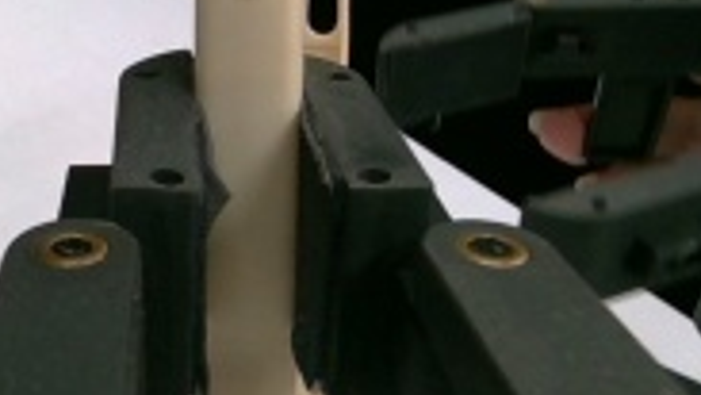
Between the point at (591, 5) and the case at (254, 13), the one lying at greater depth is the point at (591, 5).
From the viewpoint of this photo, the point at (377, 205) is 8.3 cm away.
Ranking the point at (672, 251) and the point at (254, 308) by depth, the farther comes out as the point at (672, 251).
